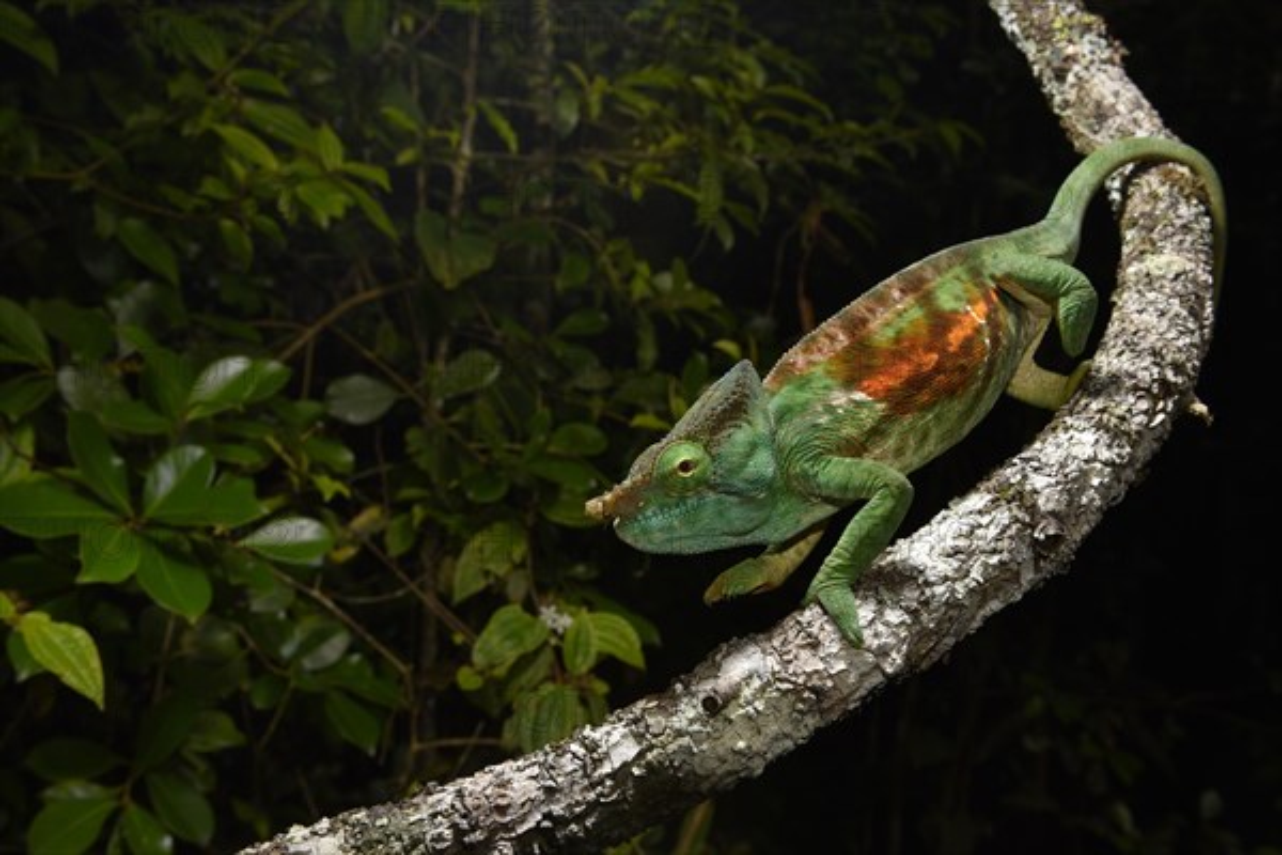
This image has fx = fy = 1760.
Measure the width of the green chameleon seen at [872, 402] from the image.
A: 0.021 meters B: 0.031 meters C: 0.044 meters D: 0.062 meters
D: 0.062 meters

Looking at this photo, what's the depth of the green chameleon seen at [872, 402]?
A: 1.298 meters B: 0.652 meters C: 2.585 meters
B: 0.652 meters

